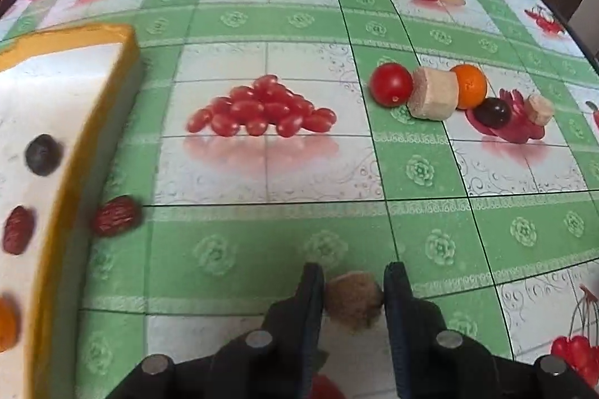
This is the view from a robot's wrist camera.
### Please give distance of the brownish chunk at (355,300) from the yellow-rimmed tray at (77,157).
about 14.2 centimeters

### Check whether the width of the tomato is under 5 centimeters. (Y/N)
Y

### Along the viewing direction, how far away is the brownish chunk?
about 11.1 centimeters

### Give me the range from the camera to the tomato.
about 22.0 centimeters

